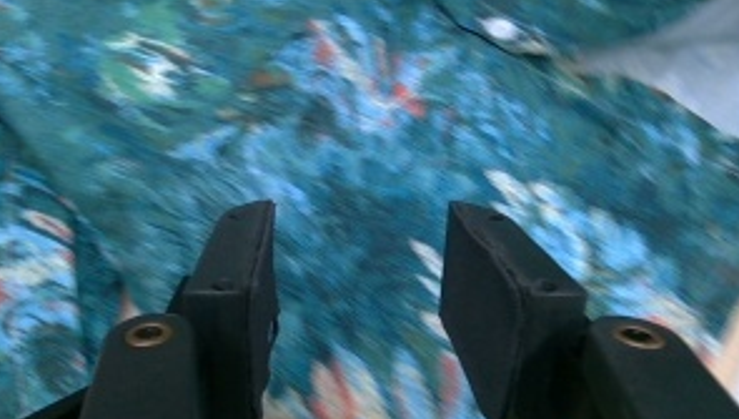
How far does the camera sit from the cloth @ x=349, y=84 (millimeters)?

227 mm.

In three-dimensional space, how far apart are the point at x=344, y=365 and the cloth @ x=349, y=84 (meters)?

0.114 m.

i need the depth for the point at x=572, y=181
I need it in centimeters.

22.2 cm.

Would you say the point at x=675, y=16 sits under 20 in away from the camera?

Yes.

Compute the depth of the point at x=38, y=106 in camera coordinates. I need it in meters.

0.196 m.

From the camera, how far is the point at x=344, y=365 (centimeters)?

17.5 cm.

